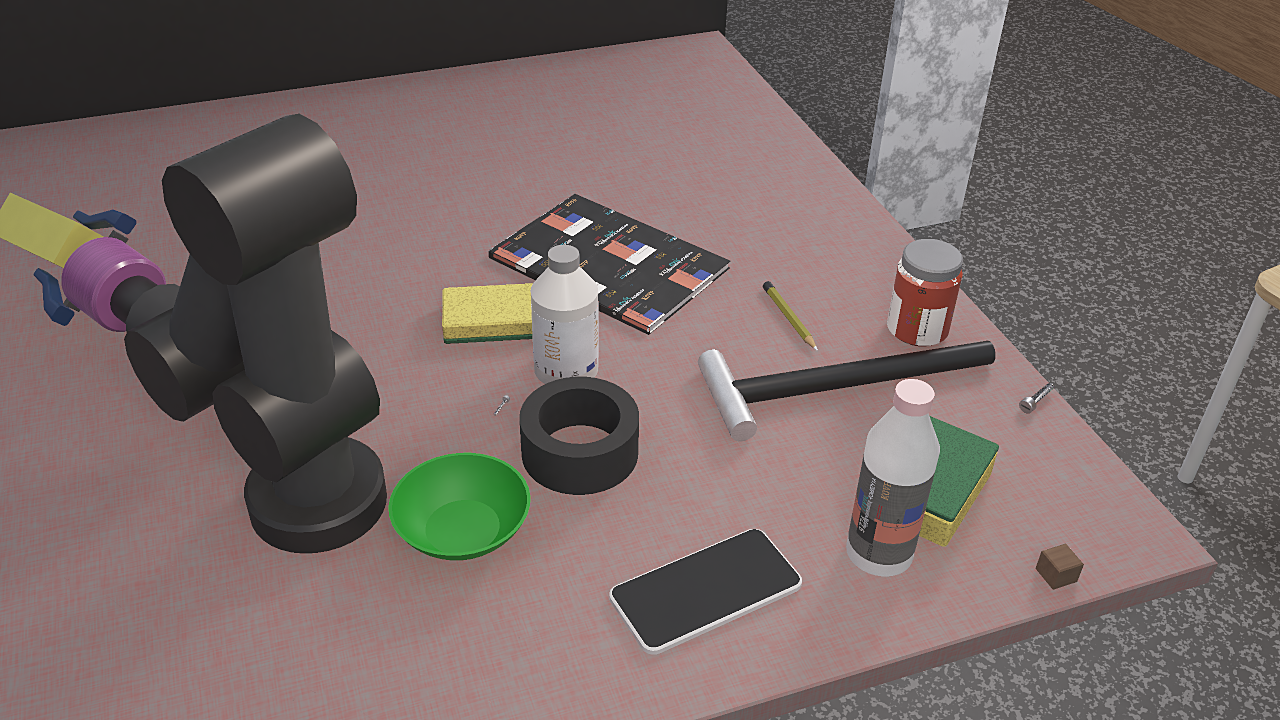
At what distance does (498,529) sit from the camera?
3.505 ft

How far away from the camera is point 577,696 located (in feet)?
3.090

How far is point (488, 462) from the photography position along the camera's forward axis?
43.02 inches

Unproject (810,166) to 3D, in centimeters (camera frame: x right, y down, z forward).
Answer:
(22.1, -25.1, 156.8)

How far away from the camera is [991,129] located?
331.0cm

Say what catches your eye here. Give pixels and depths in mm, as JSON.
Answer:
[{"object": "block", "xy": [41, 230], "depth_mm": 1207}, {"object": "book", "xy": [617, 260], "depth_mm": 1378}]

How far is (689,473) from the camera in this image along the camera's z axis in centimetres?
113.3

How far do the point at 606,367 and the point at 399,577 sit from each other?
1.081 feet

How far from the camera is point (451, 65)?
1761 mm

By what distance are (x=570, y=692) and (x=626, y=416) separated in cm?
27.5

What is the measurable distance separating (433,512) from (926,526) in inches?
17.24

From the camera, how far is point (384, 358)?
49.29 inches

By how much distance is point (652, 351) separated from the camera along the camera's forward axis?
127.0 cm

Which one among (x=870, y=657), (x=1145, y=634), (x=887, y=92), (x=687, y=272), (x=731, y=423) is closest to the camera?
(x=870, y=657)

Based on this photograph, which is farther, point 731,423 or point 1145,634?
point 1145,634

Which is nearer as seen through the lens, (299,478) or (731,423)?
(299,478)

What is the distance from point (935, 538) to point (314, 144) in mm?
618

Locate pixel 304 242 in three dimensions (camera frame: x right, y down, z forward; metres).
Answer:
(-0.242, -0.085, 0.870)
